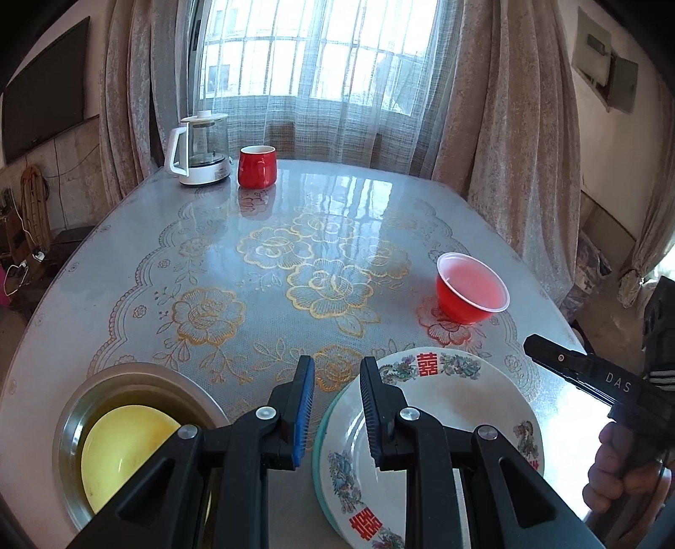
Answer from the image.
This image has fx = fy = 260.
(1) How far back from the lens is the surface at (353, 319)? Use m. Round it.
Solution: Roughly 0.30 meters from the viewpoint.
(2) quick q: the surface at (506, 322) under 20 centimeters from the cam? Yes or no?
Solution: no
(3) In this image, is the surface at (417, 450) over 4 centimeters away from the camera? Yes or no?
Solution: yes
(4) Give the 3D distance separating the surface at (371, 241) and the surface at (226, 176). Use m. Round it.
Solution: Around 0.42 meters, point to point.
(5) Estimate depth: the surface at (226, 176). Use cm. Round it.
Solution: Looks like 57 centimeters.
